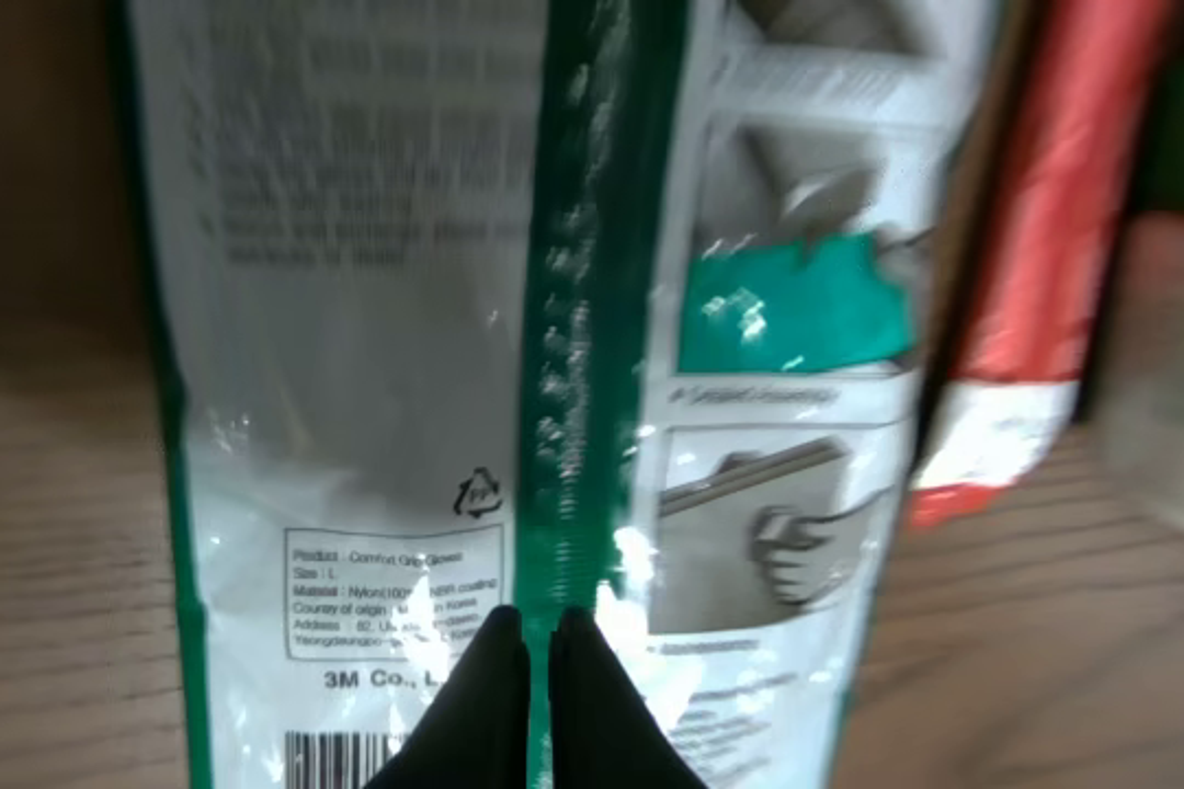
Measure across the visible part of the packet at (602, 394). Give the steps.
Actual size: about 12.3 cm
Edges: (163, 394), (915, 394)
Size in the image = 915 - 163 = 752 px
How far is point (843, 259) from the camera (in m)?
0.113
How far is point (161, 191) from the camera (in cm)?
9.0
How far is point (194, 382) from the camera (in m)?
0.098
